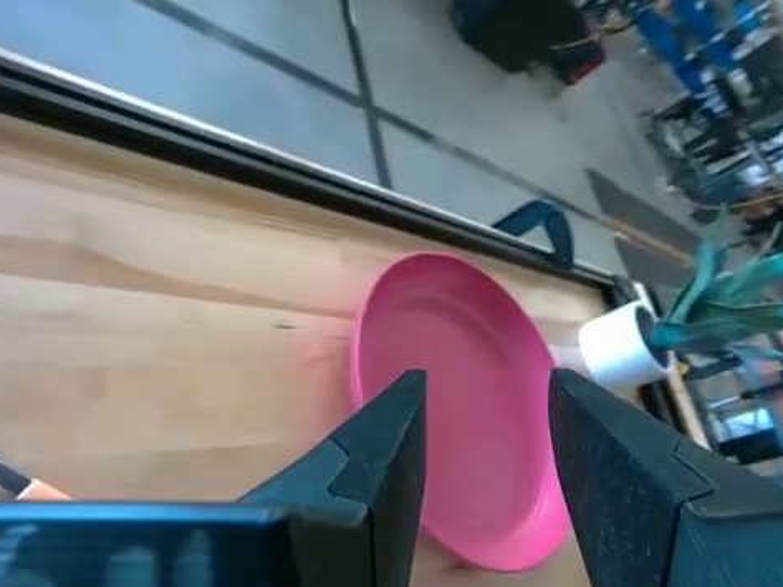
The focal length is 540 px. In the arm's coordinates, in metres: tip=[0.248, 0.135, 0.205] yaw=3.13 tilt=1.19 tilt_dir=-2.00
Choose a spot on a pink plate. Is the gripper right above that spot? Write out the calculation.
Pink plate: pixel (444, 324)
Spot straight below the gripper: (109, 566)
Gap right in the picture ≈ 0.191 m
Gap up in the picture ≈ 0.221 m
Picture right, in the arm's axes = (cos(yaw), sin(yaw)) = (cos(3.13), sin(3.13)) = (-1.000, 0.012)
Picture up, in the arm's axes = (-sin(yaw), cos(yaw)) = (-0.012, -1.000)
Move = gap right × picture right + gap up × picture up = 0.191 × (-1.000, 0.012) + 0.221 × (-0.012, -1.000) = (-0.194, -0.219) m
Goal = tip + move = (0.248, 0.135) + (-0.194, -0.219) = (0.054, -0.084) m
Distance to move = √((-0.194)² + (-0.219)²) = 0.293 m
Lined up (within 0.02 m)? 0.293 ≥ 0.02, so no
